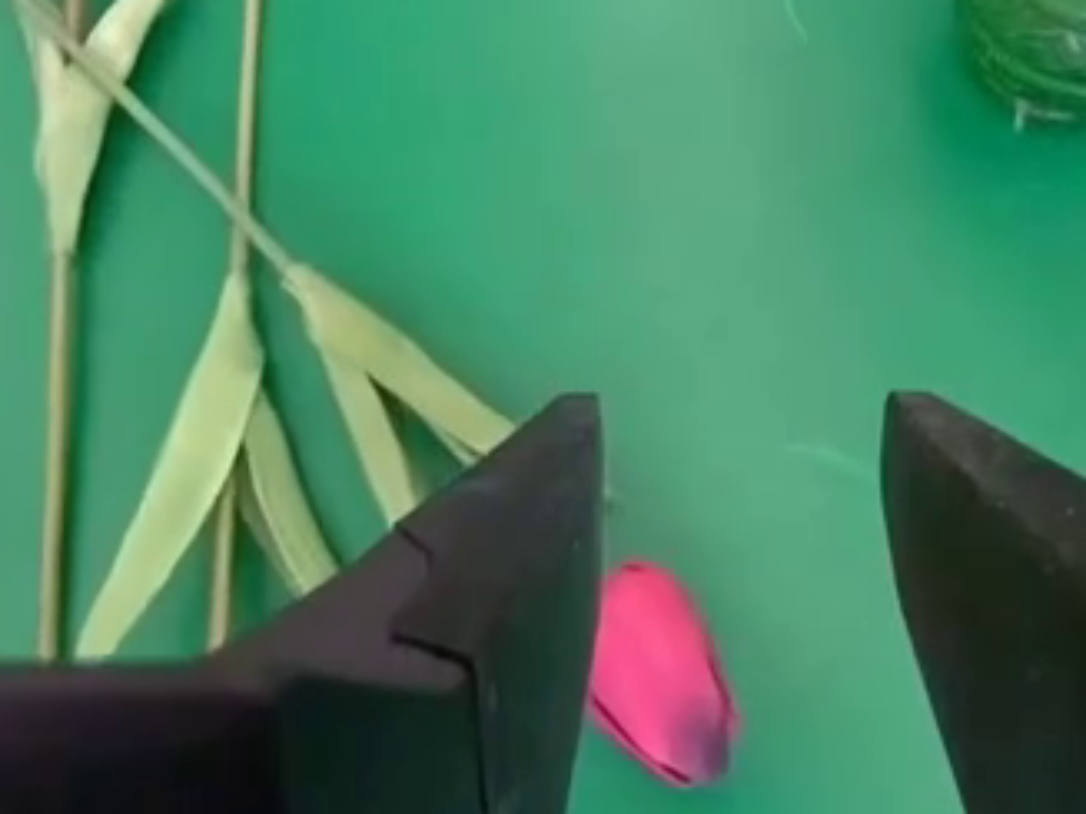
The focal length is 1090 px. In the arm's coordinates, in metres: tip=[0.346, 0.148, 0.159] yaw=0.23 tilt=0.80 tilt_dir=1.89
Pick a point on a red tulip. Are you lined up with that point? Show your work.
Red tulip: at (659, 689)
Spot straight below the gripper: (752, 624)
Gap right in the image ≈ -0.020 m
Gap up in the image ≈ -0.016 m
Image right, in the arm's axes = (cos(yaw), sin(yaw)) = (cos(0.23), sin(0.23)) = (0.974, 0.228)
Image up, in the arm's axes = (-sin(yaw), cos(yaw)) = (-0.228, 0.974)
Move = gap right × image right + gap up × image up = -0.020 × (0.974, 0.228) + (-0.016) × (-0.228, 0.974) = (-0.016, -0.020) m
Goal = tip + move = (0.346, 0.148) + (-0.016, -0.020) = (0.330, 0.128) m
Distance to move = √((-0.016)² + (-0.020)²) = 0.026 m
Lined up (within 0.02 m)? 0.026 ≥ 0.02, so no
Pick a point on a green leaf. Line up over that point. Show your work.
Green leaf: at (207, 430)
Spot straight below the gripper: (752, 624)
Gap right in the image ≈ -0.131 m
Gap up in the image ≈ 0.044 m
Image right, in the arm's axes = (cos(yaw), sin(yaw)) = (cos(0.23), sin(0.23)) = (0.974, 0.228)
Image up, in the arm's axes = (-sin(yaw), cos(yaw)) = (-0.228, 0.974)
Move = gap right × image right + gap up × image up = -0.131 × (0.974, 0.228) + 0.044 × (-0.228, 0.974) = (-0.138, 0.013) m
Goal = tip + move = (0.346, 0.148) + (-0.138, 0.013) = (0.208, 0.161) m
Distance to move = √((-0.138)² + 0.013²) = 0.139 m
Lined up before moving (within 0.02 m)? 0.139 ≥ 0.02, so no
